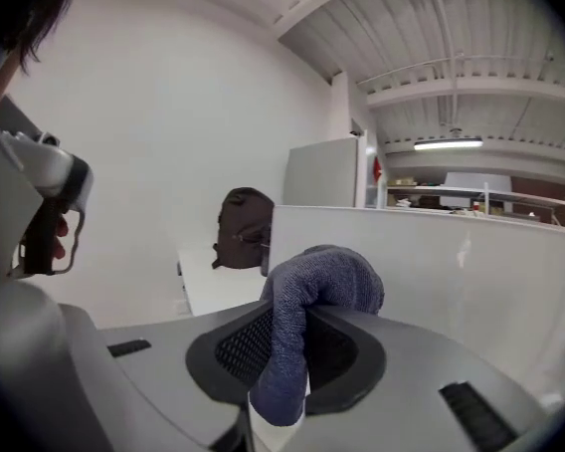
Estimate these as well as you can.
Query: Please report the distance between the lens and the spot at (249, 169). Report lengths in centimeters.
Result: 96 cm.
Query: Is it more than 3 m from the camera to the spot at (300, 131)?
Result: No.
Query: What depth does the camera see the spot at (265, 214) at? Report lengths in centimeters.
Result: 70 cm.
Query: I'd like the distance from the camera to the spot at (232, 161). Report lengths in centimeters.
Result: 88 cm.
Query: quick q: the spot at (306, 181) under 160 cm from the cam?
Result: Yes.
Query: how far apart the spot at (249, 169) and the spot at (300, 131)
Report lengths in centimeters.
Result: 64 cm.
